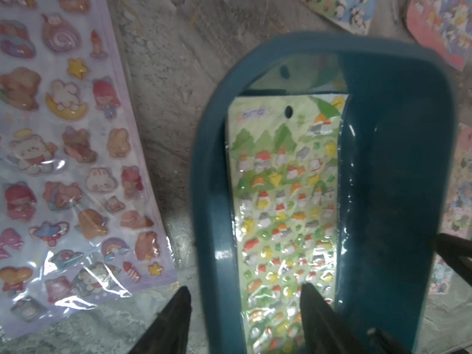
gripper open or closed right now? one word Open
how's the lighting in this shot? Dim, with some glare on plastic
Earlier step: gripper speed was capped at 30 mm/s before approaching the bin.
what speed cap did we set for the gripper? The gripper speed was capped at 30 mm/s.
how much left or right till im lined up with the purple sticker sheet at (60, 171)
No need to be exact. 10 cm left.
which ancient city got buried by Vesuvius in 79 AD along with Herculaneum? Pompeii was buried by the eruption of Vesuvius in 79 AD.
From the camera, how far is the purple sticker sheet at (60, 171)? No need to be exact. 11 cm.
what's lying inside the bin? A sheet of puffy stickers
